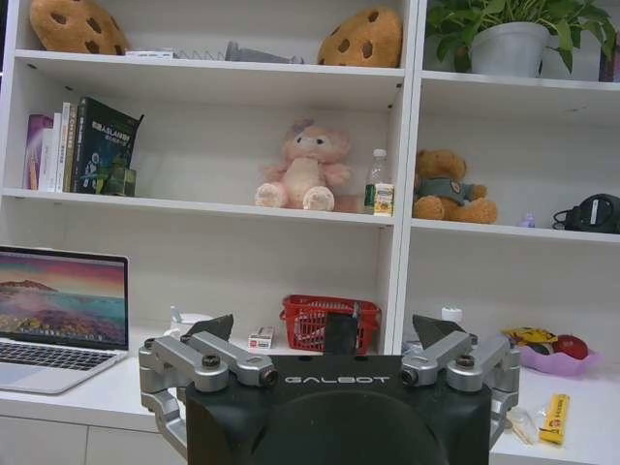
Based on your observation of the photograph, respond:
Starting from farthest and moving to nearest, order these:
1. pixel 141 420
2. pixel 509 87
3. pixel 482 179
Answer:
1. pixel 482 179
2. pixel 509 87
3. pixel 141 420

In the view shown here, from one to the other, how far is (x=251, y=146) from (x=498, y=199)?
29.30 inches

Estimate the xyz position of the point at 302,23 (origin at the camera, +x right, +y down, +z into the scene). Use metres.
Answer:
(-0.008, -0.634, 1.127)

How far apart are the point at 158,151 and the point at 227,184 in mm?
238

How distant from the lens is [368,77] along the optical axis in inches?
35.41

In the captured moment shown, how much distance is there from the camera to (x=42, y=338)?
0.81 metres

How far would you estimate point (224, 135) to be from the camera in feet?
3.76

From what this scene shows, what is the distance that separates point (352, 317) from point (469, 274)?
1.507 ft

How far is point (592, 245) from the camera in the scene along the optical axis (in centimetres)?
108.1

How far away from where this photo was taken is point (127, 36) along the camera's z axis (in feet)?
3.78

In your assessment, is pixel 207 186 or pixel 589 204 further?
pixel 207 186

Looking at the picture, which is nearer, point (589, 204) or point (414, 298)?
point (589, 204)

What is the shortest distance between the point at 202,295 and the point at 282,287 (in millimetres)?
242

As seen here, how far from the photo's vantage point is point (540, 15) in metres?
0.87

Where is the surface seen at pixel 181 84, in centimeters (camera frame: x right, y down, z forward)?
(-33.6, -41.0, 102.5)

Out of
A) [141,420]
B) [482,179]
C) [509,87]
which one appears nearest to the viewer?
[141,420]

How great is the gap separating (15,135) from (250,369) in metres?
1.15

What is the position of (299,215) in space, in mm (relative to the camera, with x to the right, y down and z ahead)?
(-13, -47, 890)

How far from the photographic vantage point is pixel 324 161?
1.03 m

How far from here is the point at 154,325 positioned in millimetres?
1077

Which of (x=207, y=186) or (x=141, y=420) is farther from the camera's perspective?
(x=207, y=186)

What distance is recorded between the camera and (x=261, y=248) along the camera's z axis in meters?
1.13

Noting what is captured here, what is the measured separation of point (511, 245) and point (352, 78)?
26.05 inches
